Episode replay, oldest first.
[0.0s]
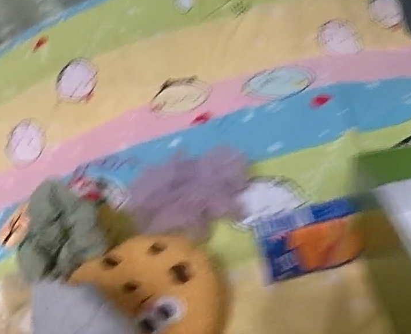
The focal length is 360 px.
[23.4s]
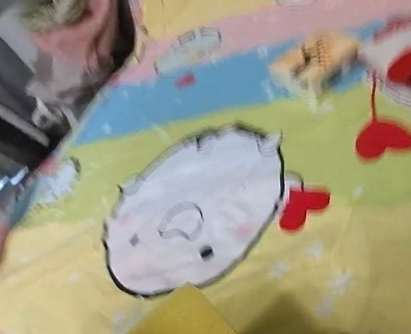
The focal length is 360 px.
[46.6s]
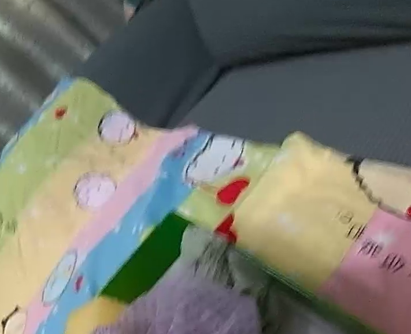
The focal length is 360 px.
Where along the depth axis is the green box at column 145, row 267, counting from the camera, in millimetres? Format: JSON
{"estimate_mm": 260}

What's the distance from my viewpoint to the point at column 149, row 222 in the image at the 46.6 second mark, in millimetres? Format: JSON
{"estimate_mm": 421}

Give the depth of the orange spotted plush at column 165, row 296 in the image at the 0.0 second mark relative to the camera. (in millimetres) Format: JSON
{"estimate_mm": 241}

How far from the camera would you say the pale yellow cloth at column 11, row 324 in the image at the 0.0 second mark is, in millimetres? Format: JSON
{"estimate_mm": 259}

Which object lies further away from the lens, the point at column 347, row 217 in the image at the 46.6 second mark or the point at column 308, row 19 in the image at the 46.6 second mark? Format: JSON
{"estimate": "point at column 308, row 19 in the image at the 46.6 second mark"}

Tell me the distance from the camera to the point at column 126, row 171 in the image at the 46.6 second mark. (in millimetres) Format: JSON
{"estimate_mm": 638}

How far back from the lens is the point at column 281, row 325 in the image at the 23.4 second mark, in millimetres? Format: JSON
{"estimate_mm": 156}

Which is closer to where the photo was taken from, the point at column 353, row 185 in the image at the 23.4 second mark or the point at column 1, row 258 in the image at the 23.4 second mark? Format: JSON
{"estimate": "point at column 353, row 185 in the image at the 23.4 second mark"}

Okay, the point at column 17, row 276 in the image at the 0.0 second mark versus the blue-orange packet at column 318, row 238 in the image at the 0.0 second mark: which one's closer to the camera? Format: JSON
{"estimate": "blue-orange packet at column 318, row 238 in the image at the 0.0 second mark"}

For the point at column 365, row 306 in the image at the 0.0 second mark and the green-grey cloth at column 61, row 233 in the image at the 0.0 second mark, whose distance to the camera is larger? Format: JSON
{"estimate": "green-grey cloth at column 61, row 233 in the image at the 0.0 second mark"}

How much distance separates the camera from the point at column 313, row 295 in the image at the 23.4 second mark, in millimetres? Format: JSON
{"estimate_mm": 159}

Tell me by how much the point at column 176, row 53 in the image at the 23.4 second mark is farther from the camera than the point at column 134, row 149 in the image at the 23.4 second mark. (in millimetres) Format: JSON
{"estimate_mm": 138}

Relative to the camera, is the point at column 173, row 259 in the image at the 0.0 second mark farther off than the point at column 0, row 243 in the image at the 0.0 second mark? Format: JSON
{"estimate": false}

